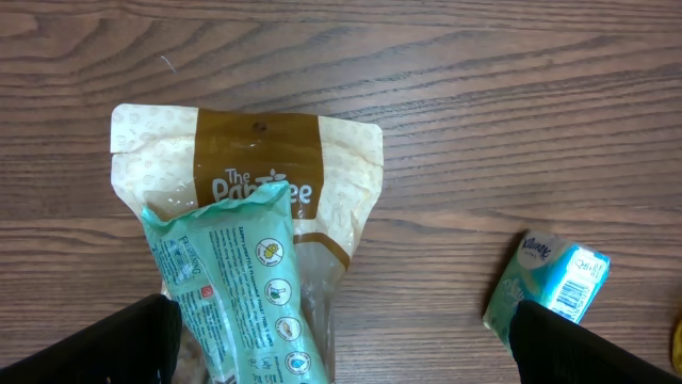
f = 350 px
Estimate depth: the surface at (449, 180). [centimeters] No need to be exact. Just the number.
Answer:
23
I'd like the distance from the camera to the surface at (421, 213). [centimeters] No need to be exact. Just the number.
Answer:
23
Need depth of the surface at (662, 184) from the camera. [centimeters] No need to be exact. Just the number.
Answer:
25
Is it the surface at (610, 256) or the surface at (220, 65) that's farther from the camera?
Answer:
surface at (610, 256)
How far is the surface at (449, 180) from the surface at (53, 299) in centimeters? No need to be exact. Just the number.
Answer:
27
